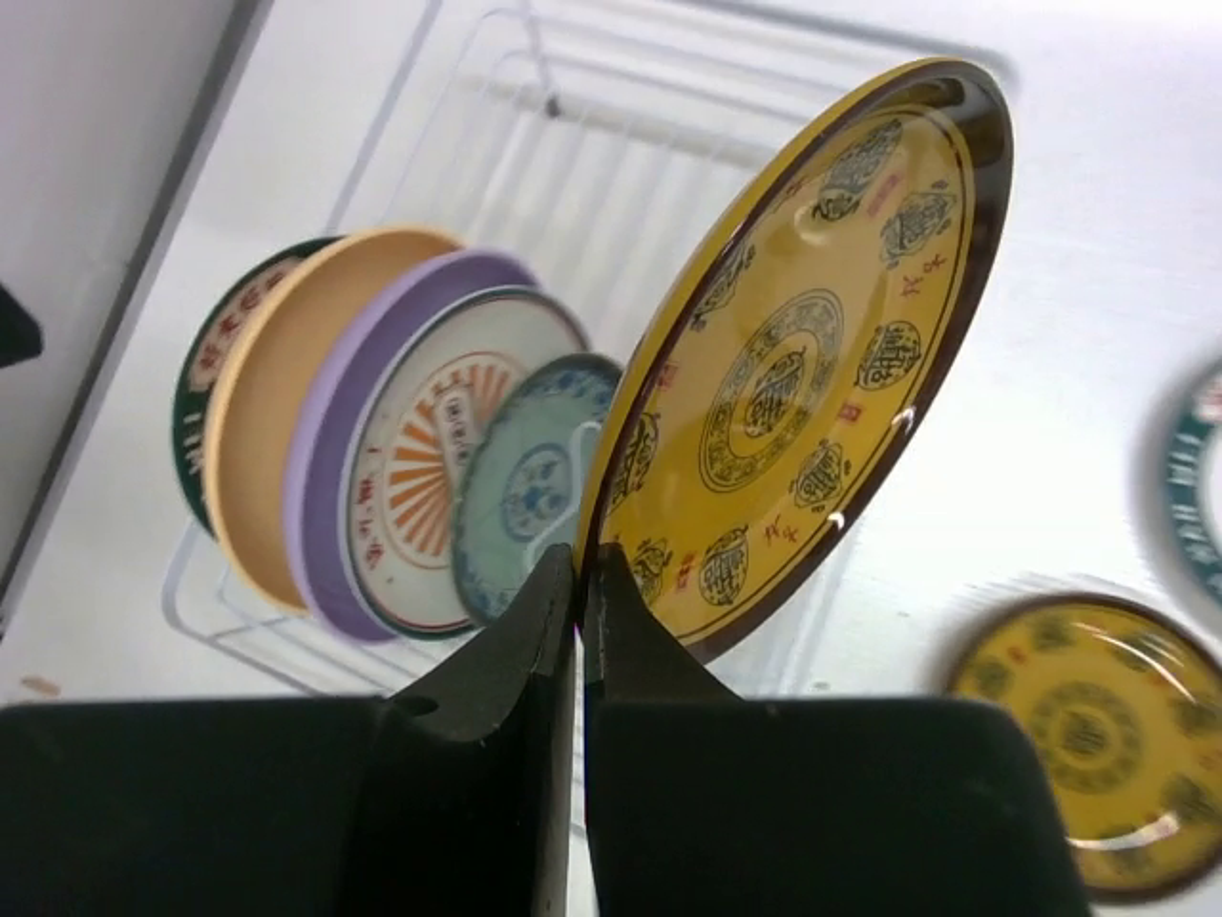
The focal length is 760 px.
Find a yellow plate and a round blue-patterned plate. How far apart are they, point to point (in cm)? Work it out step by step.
Yellow plate: pixel (270, 371), depth ~ 29.8 cm
Round blue-patterned plate: pixel (520, 491), depth ~ 37.5 cm
Offset across the image ~ 10.3 cm
Depth offset = 37.5 - 29.8 = 7.7 cm
Total distance = sqrt(offset across the image**2 + depth offset**2) = sqrt(10.3**2 + 7.7**2) = 12.9 cm
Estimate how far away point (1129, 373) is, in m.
0.42
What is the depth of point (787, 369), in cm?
19.5
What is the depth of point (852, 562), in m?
0.43
